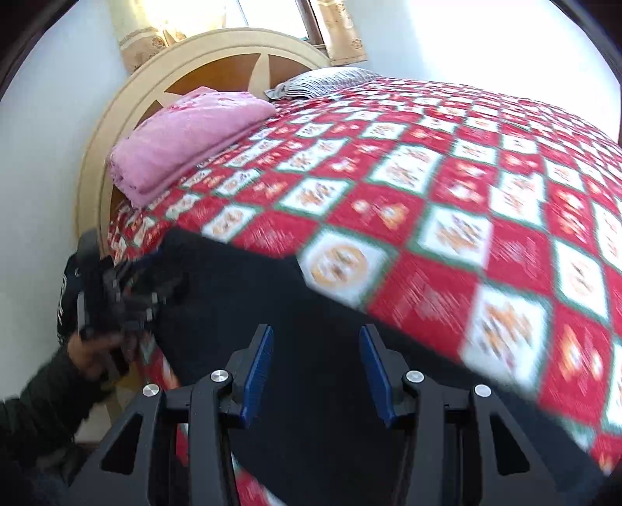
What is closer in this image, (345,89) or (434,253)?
(434,253)

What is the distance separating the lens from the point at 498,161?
286 mm

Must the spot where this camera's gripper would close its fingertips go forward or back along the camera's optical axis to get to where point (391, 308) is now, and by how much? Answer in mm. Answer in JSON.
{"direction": "forward", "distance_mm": 57}

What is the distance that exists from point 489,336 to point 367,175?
0.260 metres

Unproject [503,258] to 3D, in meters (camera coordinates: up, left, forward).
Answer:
(0.009, -0.188, 0.182)

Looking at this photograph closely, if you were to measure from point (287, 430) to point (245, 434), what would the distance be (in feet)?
0.122

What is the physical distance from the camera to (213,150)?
0.614 m

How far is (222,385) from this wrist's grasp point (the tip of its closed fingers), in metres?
0.066

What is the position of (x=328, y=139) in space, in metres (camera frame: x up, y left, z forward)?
(0.269, -0.031, 0.452)

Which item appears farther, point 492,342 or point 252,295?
point 252,295

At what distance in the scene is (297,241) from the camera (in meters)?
0.261

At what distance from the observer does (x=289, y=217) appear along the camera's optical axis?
0.961ft

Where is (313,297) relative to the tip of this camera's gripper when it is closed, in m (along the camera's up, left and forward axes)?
(0.013, 0.001, 0.062)

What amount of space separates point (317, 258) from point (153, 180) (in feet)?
1.832

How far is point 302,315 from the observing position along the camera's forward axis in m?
0.186

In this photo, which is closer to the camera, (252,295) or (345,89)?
(252,295)

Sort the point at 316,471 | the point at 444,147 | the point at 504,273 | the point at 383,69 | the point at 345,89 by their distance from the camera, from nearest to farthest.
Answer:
1. the point at 316,471
2. the point at 504,273
3. the point at 444,147
4. the point at 345,89
5. the point at 383,69

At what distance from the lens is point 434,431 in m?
0.046

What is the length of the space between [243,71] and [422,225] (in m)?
1.238

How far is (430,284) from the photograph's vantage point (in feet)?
0.629

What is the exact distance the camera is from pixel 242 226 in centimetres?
31.1

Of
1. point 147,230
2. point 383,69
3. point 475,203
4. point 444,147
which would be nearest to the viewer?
point 475,203

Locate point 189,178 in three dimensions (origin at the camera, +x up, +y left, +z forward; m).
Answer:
(0.235, 0.326, 0.538)

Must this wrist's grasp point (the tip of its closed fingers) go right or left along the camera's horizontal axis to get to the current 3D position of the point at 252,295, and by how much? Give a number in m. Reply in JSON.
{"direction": "left", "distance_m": 0.056}

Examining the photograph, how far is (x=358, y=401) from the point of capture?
0.138 meters

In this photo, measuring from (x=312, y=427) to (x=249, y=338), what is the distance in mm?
90

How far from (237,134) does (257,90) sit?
0.625m
